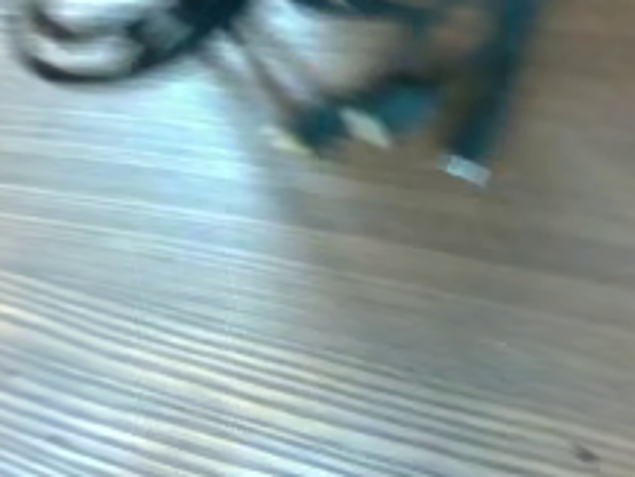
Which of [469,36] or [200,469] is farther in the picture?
[200,469]

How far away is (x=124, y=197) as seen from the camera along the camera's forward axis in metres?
0.387

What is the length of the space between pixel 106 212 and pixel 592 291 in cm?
19.7

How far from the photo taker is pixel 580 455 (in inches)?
12.19

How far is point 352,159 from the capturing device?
340mm

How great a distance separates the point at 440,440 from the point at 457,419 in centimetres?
1.0

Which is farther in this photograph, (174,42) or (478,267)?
(174,42)

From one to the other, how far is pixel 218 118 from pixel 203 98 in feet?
0.035

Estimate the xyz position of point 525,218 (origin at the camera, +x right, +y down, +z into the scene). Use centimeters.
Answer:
(6.8, -0.7, 31.3)

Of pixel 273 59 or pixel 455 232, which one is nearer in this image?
pixel 455 232

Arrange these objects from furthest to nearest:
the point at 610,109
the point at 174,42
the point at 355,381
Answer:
the point at 174,42
the point at 355,381
the point at 610,109

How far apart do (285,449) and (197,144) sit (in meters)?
0.121

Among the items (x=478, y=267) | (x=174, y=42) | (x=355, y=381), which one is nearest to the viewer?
(x=478, y=267)

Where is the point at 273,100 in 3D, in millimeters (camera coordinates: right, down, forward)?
(-16, -51, 353)

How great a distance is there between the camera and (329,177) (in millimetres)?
345

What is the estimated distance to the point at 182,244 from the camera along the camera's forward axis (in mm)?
376

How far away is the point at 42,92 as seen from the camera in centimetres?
40.4

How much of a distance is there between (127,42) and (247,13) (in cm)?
5.7

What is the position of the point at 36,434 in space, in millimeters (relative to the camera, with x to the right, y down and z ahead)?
(-123, 86, 418)

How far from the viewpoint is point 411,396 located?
336 millimetres

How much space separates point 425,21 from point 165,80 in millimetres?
110

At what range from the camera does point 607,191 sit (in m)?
0.301

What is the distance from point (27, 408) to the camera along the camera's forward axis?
1.373 feet
